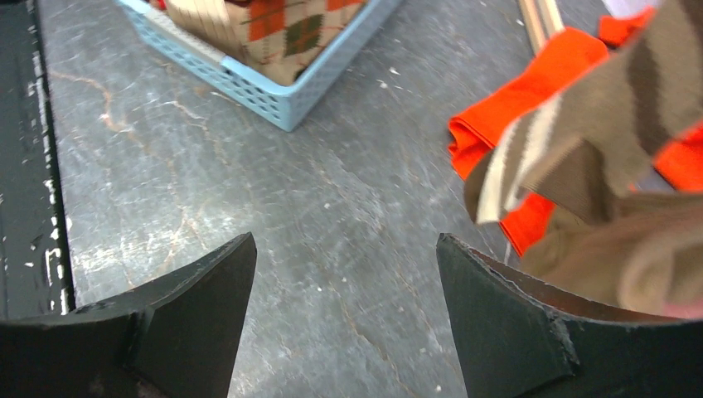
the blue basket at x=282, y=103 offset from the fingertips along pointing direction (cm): 17.9
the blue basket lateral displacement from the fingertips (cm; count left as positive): +5.7
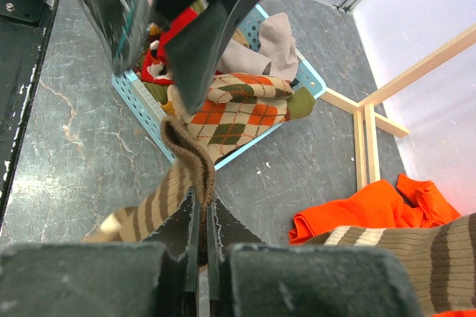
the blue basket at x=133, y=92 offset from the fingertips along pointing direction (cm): 19.8
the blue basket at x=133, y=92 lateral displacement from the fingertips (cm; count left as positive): +8.7
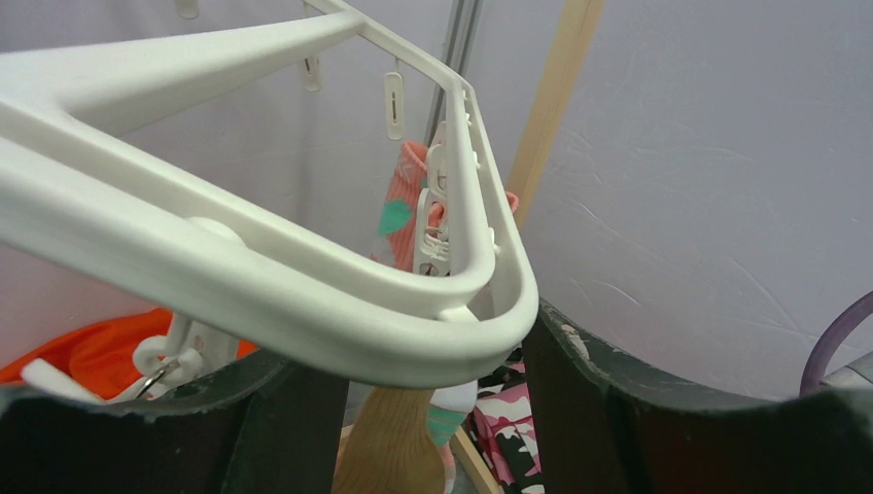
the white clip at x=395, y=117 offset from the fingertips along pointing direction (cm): 22.8
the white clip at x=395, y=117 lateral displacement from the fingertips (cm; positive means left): +3.5
